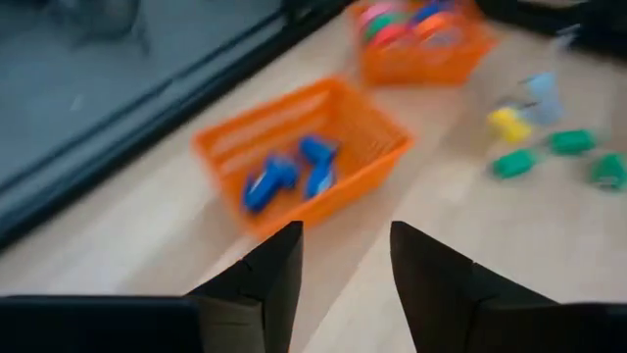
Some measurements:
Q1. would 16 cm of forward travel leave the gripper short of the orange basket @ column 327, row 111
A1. Yes

